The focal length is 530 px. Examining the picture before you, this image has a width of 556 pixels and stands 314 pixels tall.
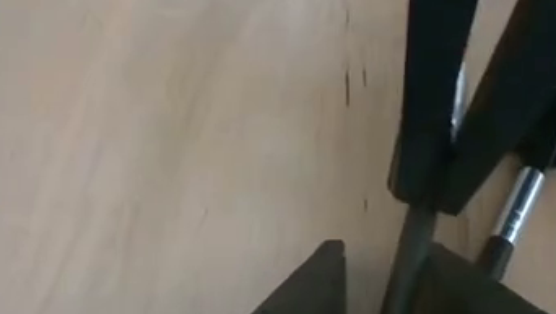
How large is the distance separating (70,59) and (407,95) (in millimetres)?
81

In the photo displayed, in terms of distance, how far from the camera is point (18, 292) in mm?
101

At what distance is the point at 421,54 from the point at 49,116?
8.1 centimetres

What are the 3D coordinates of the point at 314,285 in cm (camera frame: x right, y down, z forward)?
(0.6, 2.0, 8.1)

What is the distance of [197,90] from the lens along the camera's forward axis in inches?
4.84

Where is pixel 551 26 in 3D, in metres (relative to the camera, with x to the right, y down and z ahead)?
(0.040, -0.019, 0.074)

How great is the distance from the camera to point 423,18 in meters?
0.080

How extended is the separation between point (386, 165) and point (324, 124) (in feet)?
0.055

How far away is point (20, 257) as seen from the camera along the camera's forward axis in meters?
0.105

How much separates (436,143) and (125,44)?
7.9 centimetres

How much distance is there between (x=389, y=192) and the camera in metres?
0.111

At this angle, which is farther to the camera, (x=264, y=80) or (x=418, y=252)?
(x=264, y=80)

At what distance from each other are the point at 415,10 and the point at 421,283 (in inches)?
1.95

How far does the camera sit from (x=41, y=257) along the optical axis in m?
0.104

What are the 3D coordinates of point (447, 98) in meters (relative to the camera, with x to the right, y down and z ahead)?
(0.028, -0.009, 0.083)

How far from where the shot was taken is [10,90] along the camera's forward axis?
122 mm

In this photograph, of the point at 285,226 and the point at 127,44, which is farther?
the point at 127,44

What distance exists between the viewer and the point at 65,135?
0.117 meters

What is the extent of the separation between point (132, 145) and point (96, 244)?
22 millimetres

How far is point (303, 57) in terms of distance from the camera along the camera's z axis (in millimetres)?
128

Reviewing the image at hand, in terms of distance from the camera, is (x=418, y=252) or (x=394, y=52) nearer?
(x=418, y=252)
